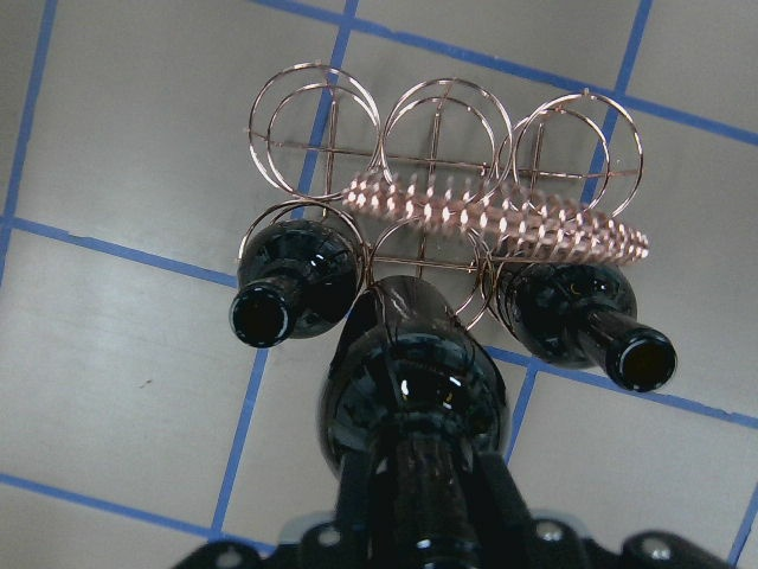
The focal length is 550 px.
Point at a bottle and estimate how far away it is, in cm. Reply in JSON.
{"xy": [299, 275], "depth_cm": 28.2}
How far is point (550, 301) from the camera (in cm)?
31.4
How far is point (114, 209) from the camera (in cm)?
47.6
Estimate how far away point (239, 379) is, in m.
0.49
